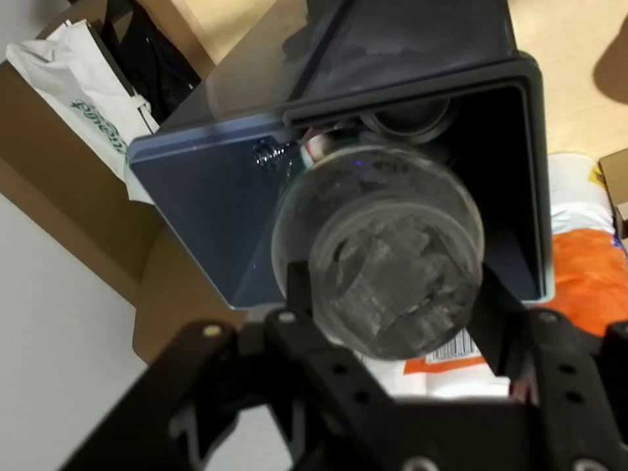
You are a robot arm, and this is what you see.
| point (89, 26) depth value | 91 cm. |
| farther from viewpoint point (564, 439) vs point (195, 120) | Point (195, 120). |
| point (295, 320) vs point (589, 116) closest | Point (295, 320). |
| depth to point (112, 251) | 128 cm. |
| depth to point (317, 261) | 16 cm. |
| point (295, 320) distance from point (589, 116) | 57 cm. |
